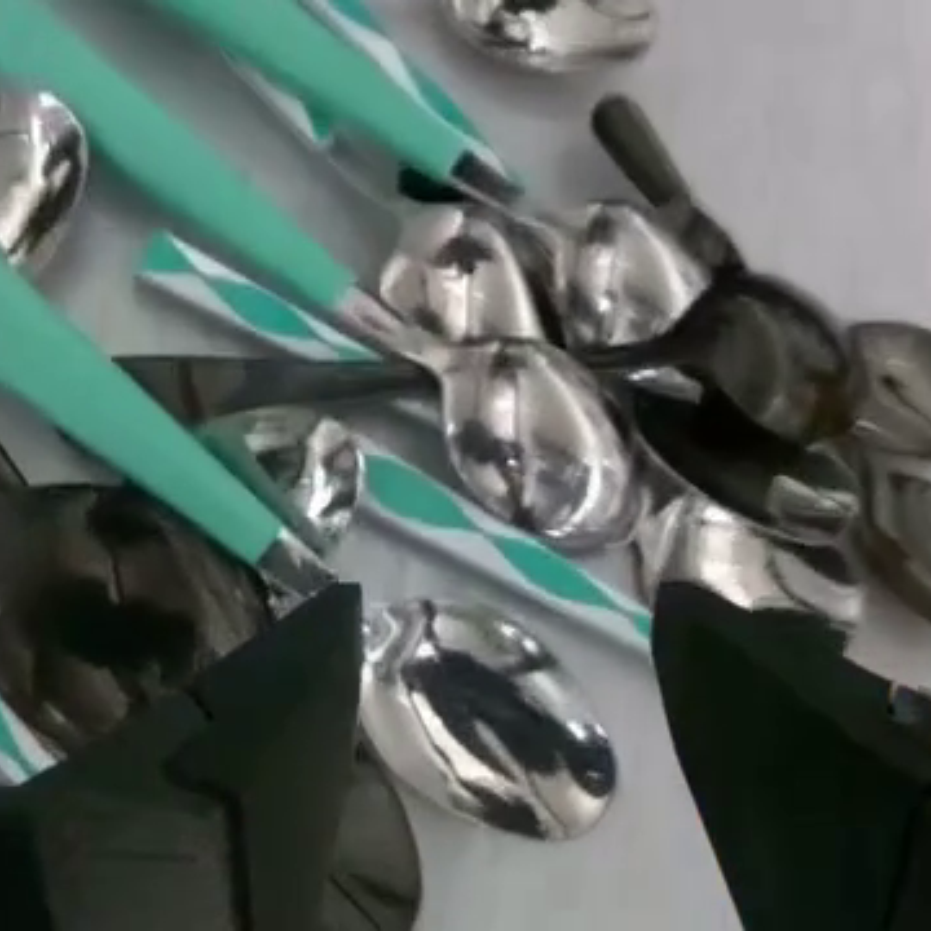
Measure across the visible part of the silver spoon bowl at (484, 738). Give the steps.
True size ≈ 4.0 cm
Edges: (472, 821), (504, 617)
Size in pixels = √((504 − 472)² + (821 − 617)²) = 206 px
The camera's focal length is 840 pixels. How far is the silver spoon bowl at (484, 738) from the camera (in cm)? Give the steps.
Distance = focal length × true size ÷ size in pixels = 840 × 4.0 ÷ 206 = 16.3 cm
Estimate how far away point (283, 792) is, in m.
0.07
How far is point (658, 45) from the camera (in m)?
0.24
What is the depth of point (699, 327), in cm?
19.7
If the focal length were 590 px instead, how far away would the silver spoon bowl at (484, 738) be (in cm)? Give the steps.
Distance = focal length × true size ÷ size in pixels = 590 × 4.0 ÷ 206 = 11.5 cm
